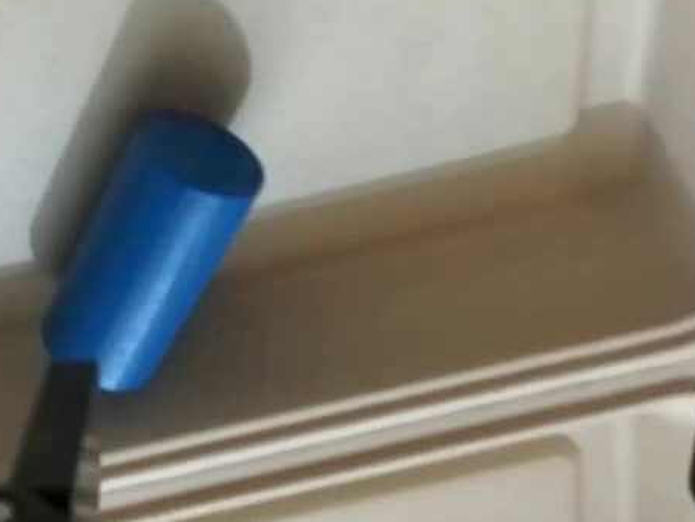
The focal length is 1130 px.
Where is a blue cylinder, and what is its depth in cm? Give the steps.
Position in the image: (184, 183)
Edge pixels: (91, 220), (207, 281)
Size in pixels = √((207 - 91)² + (281 - 220)²) = 131 px
Physical size ≈ 2.9 cm
Distance = focal length × physical size / size in pixels = 1130 × 2.9 / 131 = 25.0 cm
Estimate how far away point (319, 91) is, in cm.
25.4
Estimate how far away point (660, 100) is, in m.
0.27
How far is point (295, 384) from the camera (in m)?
0.27
